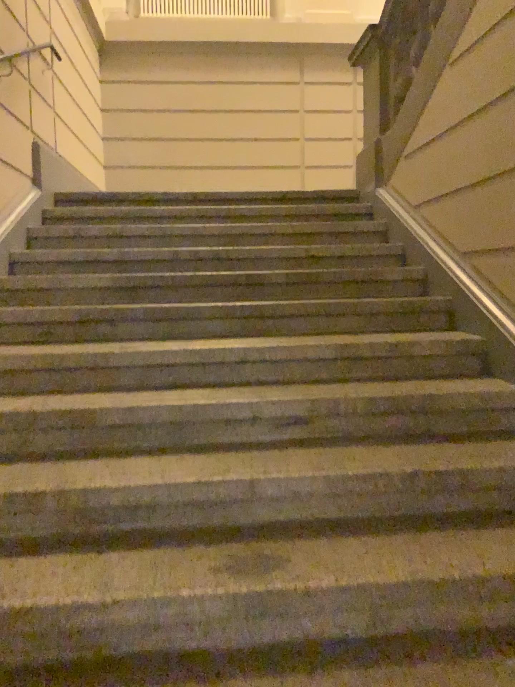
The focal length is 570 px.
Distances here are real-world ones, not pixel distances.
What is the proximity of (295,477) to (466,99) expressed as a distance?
6.15 ft

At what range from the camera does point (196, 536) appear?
1631mm

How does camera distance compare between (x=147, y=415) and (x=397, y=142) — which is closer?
(x=147, y=415)

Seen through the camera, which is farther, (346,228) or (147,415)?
(346,228)

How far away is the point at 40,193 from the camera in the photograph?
379 centimetres

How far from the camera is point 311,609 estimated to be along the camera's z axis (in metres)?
1.33

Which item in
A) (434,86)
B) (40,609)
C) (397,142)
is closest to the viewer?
(40,609)

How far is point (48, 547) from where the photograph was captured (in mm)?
1609

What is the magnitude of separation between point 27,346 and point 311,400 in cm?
119

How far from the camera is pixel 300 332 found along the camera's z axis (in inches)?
101

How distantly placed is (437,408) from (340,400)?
35 centimetres

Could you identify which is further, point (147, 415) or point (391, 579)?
point (147, 415)

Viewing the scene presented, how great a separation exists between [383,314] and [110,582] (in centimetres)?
179

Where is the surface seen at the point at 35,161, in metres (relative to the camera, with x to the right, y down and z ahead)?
(-1.32, -1.04, 3.40)

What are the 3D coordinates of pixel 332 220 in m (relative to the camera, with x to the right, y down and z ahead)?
(0.52, -0.79, 3.91)

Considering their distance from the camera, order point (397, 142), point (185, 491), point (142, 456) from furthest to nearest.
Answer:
point (397, 142) > point (142, 456) > point (185, 491)

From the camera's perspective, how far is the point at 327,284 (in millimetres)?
3045

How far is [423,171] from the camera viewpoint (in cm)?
306

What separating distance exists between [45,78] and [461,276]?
10.6ft

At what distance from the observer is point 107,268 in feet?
10.1

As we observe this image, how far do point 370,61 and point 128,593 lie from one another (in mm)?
3789

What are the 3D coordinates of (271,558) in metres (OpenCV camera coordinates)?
(0.04, 0.58, 1.49)

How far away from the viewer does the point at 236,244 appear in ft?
11.5
